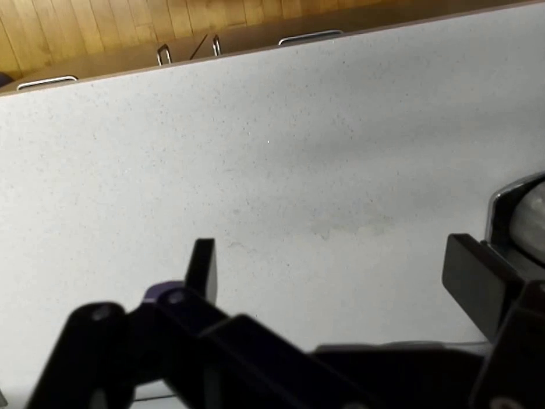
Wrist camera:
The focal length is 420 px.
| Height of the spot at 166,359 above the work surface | 0.52 m |
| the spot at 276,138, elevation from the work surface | 0.00 m |
